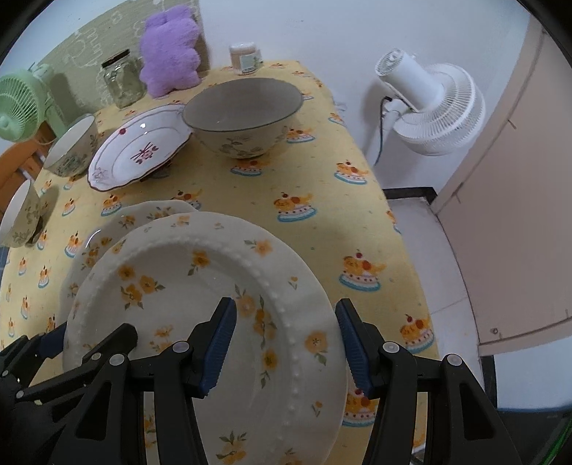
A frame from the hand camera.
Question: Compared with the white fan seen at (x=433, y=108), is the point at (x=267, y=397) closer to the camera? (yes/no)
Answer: yes

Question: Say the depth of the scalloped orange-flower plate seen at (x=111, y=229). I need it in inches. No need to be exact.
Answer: approximately 7 in

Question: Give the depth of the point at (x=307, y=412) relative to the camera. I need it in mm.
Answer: approximately 78 mm

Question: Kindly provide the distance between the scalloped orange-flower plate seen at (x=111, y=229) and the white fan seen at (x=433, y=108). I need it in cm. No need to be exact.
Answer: approximately 63 cm

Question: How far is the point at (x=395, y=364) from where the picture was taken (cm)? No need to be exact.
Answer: approximately 6 cm

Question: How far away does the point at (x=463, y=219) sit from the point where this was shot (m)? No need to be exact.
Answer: approximately 0.87 m

